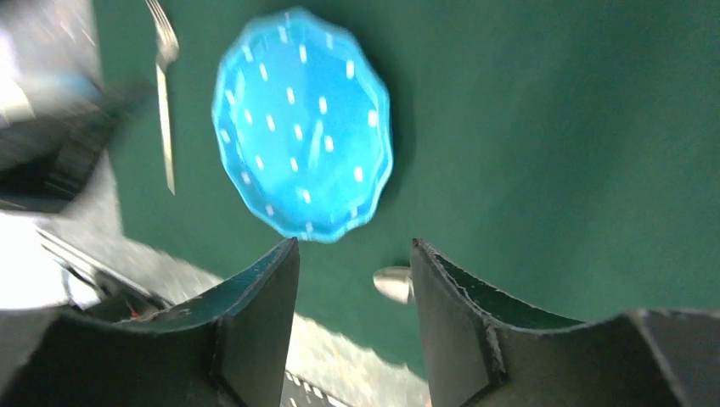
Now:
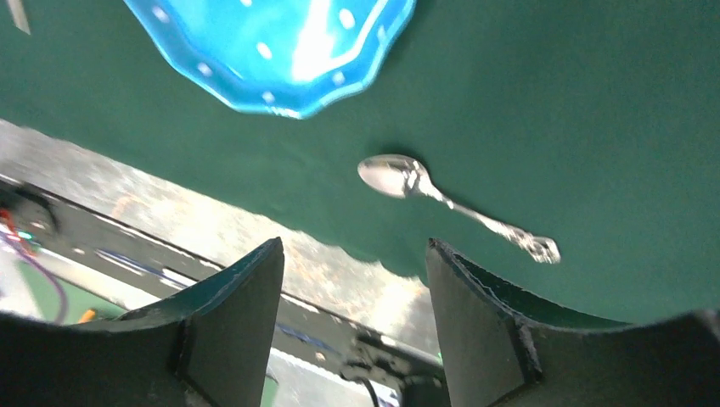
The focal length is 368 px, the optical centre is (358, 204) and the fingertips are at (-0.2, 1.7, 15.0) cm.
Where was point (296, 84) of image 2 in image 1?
[327, 217]
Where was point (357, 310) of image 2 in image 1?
out of view
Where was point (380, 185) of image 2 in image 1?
[392, 292]
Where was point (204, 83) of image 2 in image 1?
[268, 219]
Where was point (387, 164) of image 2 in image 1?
[395, 275]
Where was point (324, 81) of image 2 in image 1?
[345, 215]
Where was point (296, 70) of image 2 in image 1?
[327, 209]
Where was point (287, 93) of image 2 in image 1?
[321, 224]
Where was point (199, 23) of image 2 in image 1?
[268, 181]
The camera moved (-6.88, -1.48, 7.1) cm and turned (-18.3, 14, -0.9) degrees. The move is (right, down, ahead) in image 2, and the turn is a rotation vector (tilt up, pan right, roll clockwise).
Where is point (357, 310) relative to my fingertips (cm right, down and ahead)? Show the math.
Match in image 1: out of view, so can't triangulate
Estimated depth ≈ 39.1 cm
Right of the camera = (x - centre x) · depth / focal length = (357 - 358) · 39.1 / 368 = -0.1 cm
Down from the camera = (y - centre y) · depth / focal length = (310 - 204) · 39.1 / 368 = 11.3 cm
From the fingertips = (right, down, depth) - fingertips = (-0.1, 11.3, 39.1) - (-0.2, 1.7, 15.0) = (0.1, 9.6, 24.1) cm
Between the fingers? no
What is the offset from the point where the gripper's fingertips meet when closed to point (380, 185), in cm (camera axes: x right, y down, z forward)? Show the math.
Match in image 1: (392, 292)
Lens distortion: small
Corrected for the turn = (392, 292) rotated by (18.3, -14, 0.9) degrees = (301, 172)
Parallax in x = 301 - 380 = -79 px
Pixels from centre = 301 - 358 = -57 px
Depth = (focal length · move right - pixels from centre · move ahead) / parallax = (368 · (-6.88) - (-57) · 7.1) / (-79) = (-2531.84 - (-404.7)) / (-79) = -2127.14 / (-79) = 26.9 cm
Right of the camera = (x - centre x) · depth / focal length = (380 - 358) · 26.9 / 368 = 1.6 cm
Down from the camera = (y - centre y) · depth / focal length = (185 - 204) · 26.9 / 368 = -1.4 cm
From the fingertips = (right, down, depth) - fingertips = (1.6, -1.4, 26.9) - (-0.2, 1.7, 15.0) = (1.8, -3.1, 11.9) cm
Between the fingers? no
